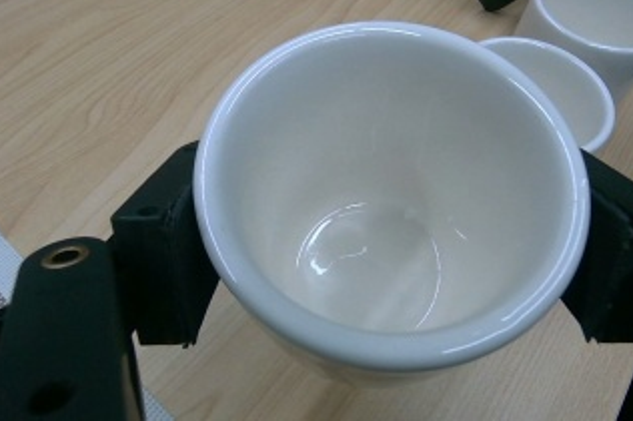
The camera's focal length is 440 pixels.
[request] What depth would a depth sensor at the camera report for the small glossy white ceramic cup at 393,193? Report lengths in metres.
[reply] 0.121
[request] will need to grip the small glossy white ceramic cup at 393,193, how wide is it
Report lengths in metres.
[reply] 0.070
